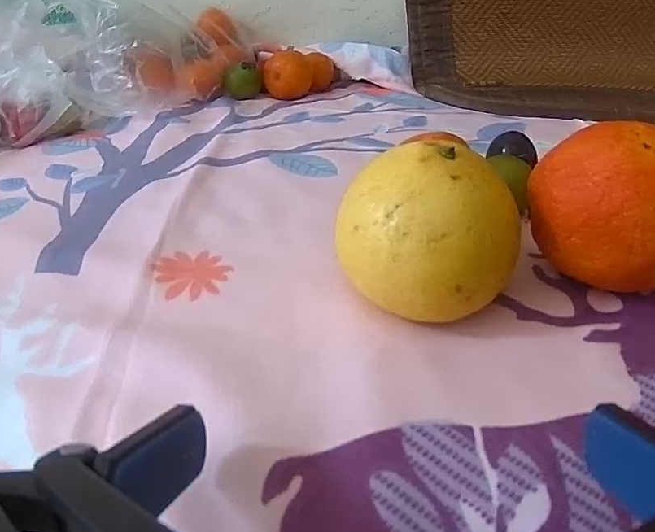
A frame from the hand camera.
what's the real distance the point at (225, 225) to the point at (282, 476)
1. 0.04 m
2. 0.08 m
3. 0.14 m
3

Please estimate how far the point at (243, 146) lies from the point at (33, 454).
1. 0.11 m
2. 0.23 m
2

Along the viewing direction, how far away is the point at (434, 15)?
1. 0.70 m
2. 0.47 m
2

Distance of the point at (243, 146) from the lens?
1. 0.69 m
2. 0.35 m
2

Please report the distance between the lens and the point at (282, 476).
1. 0.22 m
2. 0.32 m
3. 0.16 m
3

What's the camera depth reading for the point at (194, 437)?
1. 0.14 m
2. 0.21 m
1

